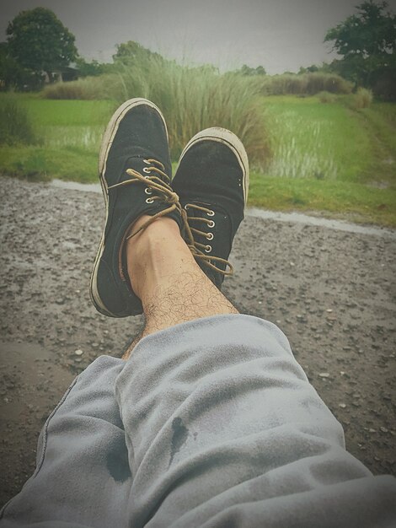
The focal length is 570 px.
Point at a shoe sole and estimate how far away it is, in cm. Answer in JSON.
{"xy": [104, 190], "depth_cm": 70.9}
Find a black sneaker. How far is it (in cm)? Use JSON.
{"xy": [131, 198], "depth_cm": 66.7}
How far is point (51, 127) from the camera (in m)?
0.897
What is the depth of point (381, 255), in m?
0.761
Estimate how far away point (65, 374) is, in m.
0.606
